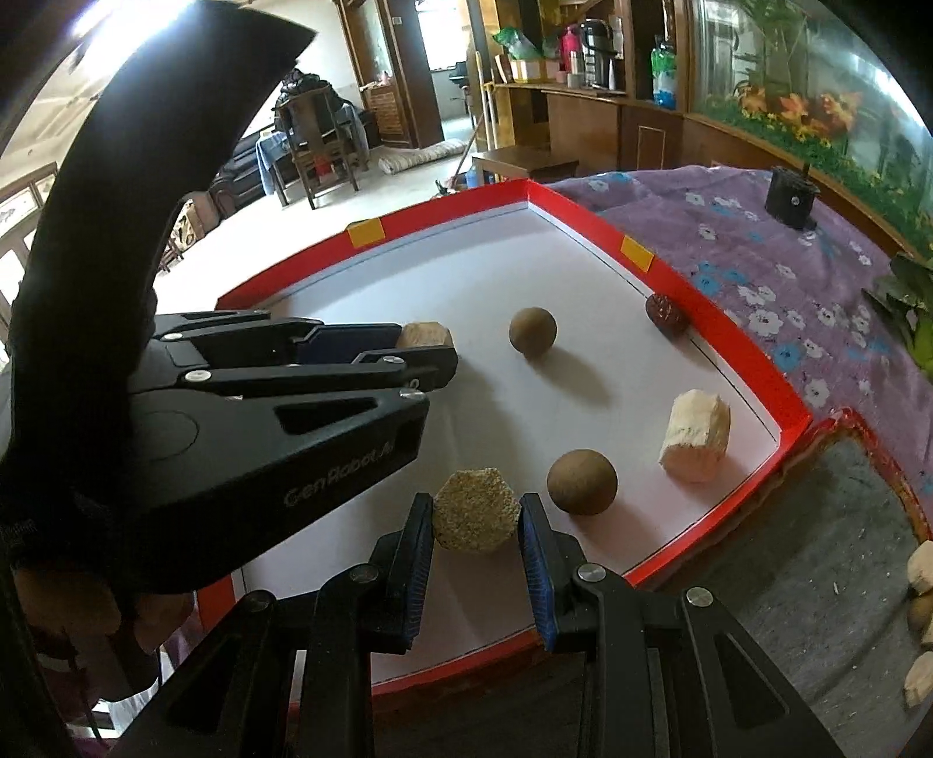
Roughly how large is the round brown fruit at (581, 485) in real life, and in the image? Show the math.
True size ~ 2.2 cm
Edge pixels: (581, 449), (581, 514)
Apparent size = 514 - 449 = 65 px
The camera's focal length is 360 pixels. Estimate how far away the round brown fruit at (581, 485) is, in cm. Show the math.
Distance from the camera = focal length * true size / apparent size = 360 * 2.2 / 65 = 12.2 cm
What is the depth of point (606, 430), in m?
0.143
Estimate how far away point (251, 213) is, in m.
2.691
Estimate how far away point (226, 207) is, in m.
2.783
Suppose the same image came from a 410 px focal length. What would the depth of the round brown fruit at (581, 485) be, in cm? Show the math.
Distance from the camera = focal length * true size / apparent size = 410 * 2.2 / 65 = 13.9 cm
